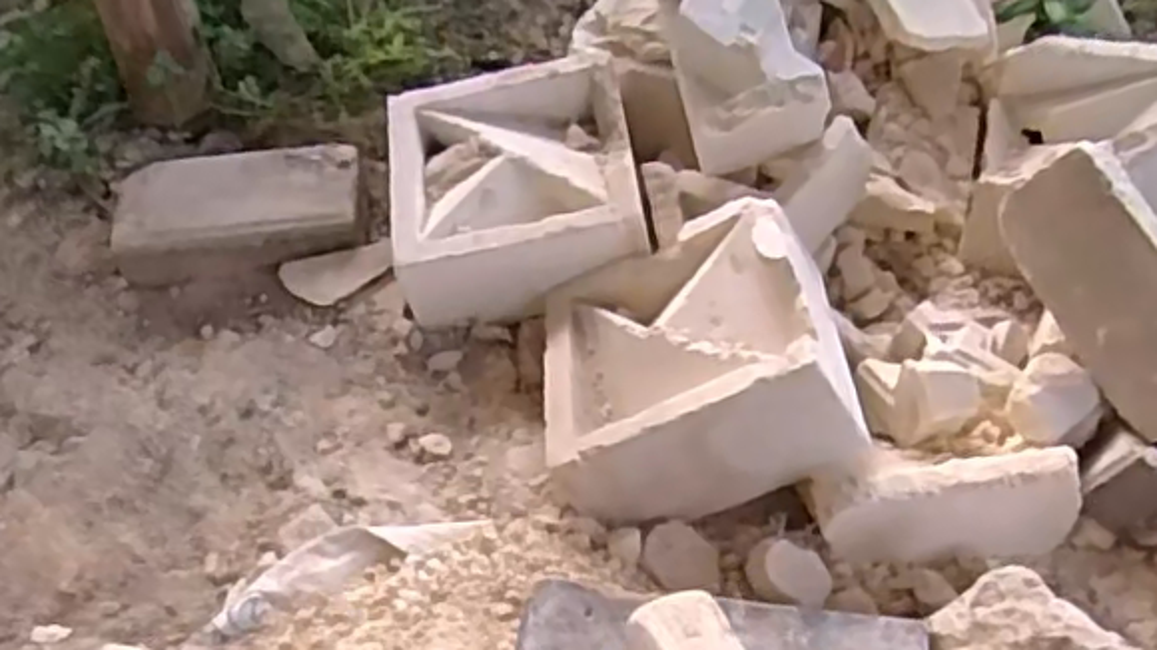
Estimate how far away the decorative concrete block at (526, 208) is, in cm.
96.0
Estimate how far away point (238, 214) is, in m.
0.978
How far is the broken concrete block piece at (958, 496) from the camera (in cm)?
76.3
